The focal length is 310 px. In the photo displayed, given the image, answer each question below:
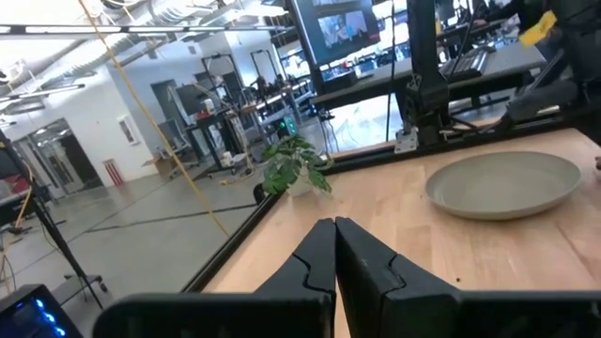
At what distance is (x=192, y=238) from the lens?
294.8 centimetres

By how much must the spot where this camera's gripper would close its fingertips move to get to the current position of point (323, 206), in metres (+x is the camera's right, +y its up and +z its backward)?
(0.033, -0.052, -0.532)

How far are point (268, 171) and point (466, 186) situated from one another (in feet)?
1.33

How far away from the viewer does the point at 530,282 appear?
0.999ft

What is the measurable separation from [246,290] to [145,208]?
179.66 inches

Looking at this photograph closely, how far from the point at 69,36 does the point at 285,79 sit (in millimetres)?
3082

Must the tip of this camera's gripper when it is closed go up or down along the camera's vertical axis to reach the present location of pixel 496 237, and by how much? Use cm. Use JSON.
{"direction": "down", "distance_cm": 6.3}

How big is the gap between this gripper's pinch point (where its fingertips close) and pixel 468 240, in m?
0.36

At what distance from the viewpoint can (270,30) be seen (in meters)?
5.23

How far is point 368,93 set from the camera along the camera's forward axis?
47.20 inches

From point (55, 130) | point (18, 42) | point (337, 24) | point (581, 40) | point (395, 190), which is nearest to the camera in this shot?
point (581, 40)

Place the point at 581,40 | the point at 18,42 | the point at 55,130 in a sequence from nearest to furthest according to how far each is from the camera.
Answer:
the point at 581,40 < the point at 18,42 < the point at 55,130

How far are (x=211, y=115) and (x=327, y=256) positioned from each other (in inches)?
196.43

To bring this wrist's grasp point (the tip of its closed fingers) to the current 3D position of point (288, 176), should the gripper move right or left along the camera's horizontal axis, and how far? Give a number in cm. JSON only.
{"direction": "left", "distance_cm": 4.2}

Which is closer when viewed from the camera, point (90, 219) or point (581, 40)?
point (581, 40)

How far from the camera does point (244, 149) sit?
4717 millimetres

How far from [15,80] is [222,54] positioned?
303.4cm

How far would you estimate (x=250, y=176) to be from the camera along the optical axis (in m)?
4.22

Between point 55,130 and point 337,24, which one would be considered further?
point 55,130

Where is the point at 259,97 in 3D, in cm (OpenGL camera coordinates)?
(-69.3, 120.3, -488.0)

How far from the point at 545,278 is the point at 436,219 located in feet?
0.55

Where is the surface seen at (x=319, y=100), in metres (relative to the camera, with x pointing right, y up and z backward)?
(0.072, 0.303, -1.294)

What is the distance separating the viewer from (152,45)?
4.92 m

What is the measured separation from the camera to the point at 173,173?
17.645ft

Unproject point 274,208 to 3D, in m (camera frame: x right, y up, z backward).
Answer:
(-0.066, -0.087, -0.720)

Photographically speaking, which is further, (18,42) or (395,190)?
(18,42)

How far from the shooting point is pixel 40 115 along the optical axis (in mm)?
4807
